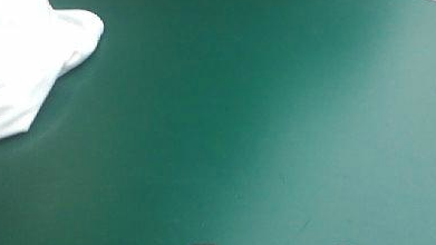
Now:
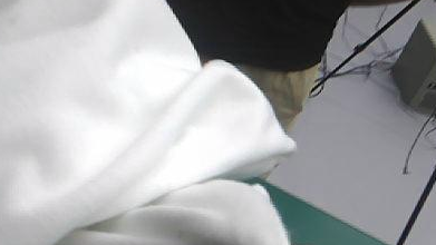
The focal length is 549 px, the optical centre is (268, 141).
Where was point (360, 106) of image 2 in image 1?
out of view
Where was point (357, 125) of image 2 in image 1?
out of view
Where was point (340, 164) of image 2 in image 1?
out of view
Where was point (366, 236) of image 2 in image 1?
out of view
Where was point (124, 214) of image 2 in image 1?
out of view
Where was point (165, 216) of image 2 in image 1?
out of view
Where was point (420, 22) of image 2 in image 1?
out of view
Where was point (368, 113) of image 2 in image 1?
out of view
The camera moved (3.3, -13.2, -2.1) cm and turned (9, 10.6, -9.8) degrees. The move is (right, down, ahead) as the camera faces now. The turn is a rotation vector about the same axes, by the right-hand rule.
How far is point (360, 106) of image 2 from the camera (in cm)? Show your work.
Same point in image 1: out of view, so can't triangulate
Estimated depth ~ 263.8 cm
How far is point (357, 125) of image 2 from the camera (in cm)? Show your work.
Same point in image 1: out of view, so can't triangulate
Estimated depth ~ 250.5 cm
